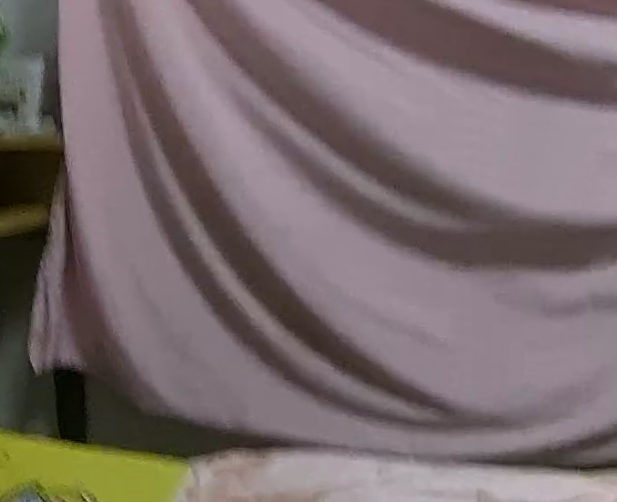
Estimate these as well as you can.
(1) Could you estimate how far the spot at [533, 281] is from the camera in inches?
Solution: 35.4
(2) The spot at [12, 469] to the spot at [370, 462], how far in inches?
Solution: 8.4
(3) Say the depth of the spot at [496, 263]. Measure in inches.
Solution: 35.6
(4) Report the point-to-point distance between the spot at [612, 485] and the spot at [533, 281]. Measure in inches.
Solution: 26.4
